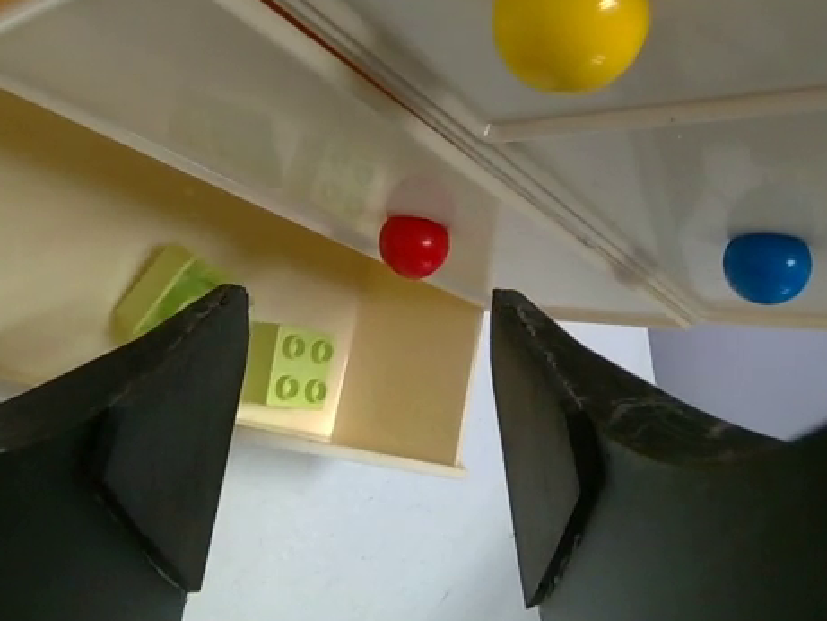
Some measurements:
Moving sideways, through which edge could the yellow knob near (571, 2) leave the frame after the shorter trip: left or right?
(A) left (B) right
Answer: (B) right
A bar sliding in from the left side of the image would reach which one last, the red knob near (411, 243) or the blue knob near (766, 262)?
(A) the red knob (B) the blue knob
Answer: (B) the blue knob
Would the yellow knob near (571, 2) need a longer hook than the red knob near (411, 243) to pull it in to the camera?
(A) no (B) yes
Answer: (A) no
Suppose the red knob near (411, 243) got nudged directly toward the yellow knob near (571, 2). Would it move to the left or right in the image?
(A) left (B) right
Answer: (B) right
